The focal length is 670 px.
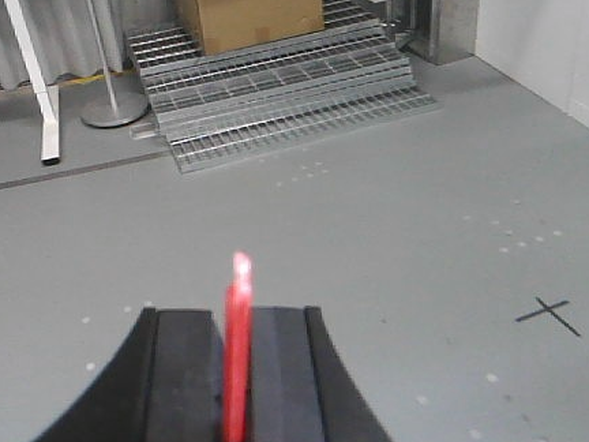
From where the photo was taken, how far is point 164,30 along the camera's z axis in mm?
2723

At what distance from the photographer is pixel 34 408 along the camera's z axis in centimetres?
143.1

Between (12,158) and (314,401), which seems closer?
(314,401)

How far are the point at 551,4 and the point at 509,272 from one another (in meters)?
1.04

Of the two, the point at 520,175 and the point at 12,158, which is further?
the point at 12,158

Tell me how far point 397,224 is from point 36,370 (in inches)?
39.62

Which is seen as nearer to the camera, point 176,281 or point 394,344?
point 394,344

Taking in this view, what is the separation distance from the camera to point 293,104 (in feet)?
7.83

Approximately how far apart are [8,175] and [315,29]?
4.065 ft

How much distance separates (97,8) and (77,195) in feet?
3.23

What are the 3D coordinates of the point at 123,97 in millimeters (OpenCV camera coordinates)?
(-684, -495, 2620)

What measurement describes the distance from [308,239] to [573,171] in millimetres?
818

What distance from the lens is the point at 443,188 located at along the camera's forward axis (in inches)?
79.31

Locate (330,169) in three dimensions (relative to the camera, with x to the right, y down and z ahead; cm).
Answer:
(11.3, -16.3, 213.5)

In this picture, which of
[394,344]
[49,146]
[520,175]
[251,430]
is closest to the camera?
[251,430]

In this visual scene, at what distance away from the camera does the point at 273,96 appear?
2.35 metres

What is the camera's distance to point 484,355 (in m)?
1.50

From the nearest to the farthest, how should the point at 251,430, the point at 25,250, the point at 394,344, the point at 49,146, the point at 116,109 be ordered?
1. the point at 251,430
2. the point at 394,344
3. the point at 25,250
4. the point at 49,146
5. the point at 116,109

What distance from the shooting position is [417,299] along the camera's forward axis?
1648mm

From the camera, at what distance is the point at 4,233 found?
1954mm

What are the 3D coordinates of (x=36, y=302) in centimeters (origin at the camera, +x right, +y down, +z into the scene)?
(-66.8, 21.1, 170.2)

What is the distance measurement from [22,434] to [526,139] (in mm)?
1687

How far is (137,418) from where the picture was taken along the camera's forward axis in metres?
0.10
